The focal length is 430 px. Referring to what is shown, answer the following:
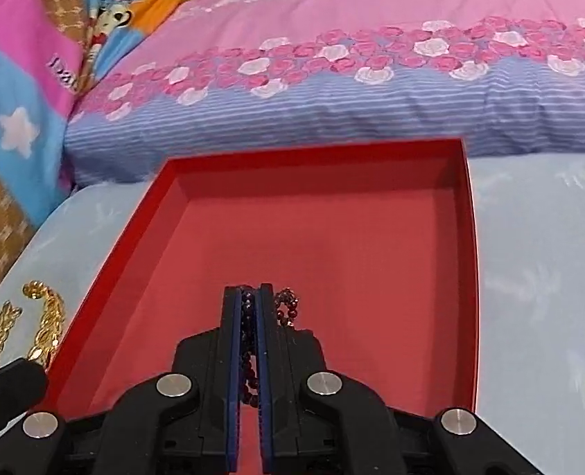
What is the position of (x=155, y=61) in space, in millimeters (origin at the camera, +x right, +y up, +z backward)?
(-190, 245, -545)

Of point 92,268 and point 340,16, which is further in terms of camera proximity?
point 340,16

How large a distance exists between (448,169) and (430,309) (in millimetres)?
105

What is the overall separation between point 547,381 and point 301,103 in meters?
0.30

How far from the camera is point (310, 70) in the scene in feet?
1.37

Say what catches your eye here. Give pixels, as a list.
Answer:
- dark beaded bracelet (247,352)

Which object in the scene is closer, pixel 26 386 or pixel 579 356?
pixel 26 386

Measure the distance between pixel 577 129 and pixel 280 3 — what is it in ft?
1.52

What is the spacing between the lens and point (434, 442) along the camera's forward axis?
71 mm

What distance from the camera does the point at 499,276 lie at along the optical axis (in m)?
0.25

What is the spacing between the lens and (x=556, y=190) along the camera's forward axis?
0.28 m

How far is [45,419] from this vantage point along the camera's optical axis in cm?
6.5

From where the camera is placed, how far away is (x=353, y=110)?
1.197 feet

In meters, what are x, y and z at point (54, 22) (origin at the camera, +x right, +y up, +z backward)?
(-0.340, 0.307, -0.493)

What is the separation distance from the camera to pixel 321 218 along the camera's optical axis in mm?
326

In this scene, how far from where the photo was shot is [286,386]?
84 mm

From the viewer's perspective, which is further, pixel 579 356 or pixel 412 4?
pixel 412 4

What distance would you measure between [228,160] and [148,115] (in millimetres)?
169
